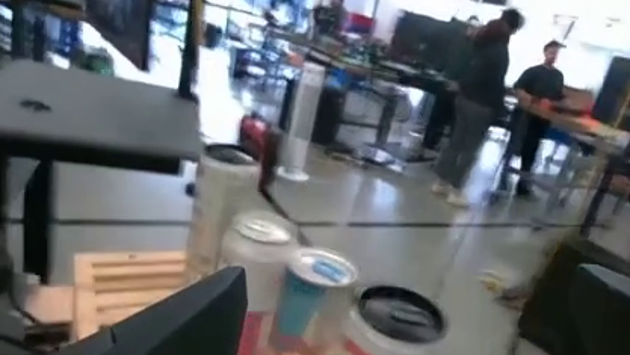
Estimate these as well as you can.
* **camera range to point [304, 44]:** 4.65 metres.
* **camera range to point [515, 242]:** 3.57 metres.
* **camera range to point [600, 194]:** 2.97 metres.
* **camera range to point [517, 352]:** 2.21 metres.
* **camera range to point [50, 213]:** 1.50 metres.
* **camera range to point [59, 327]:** 0.65 metres.
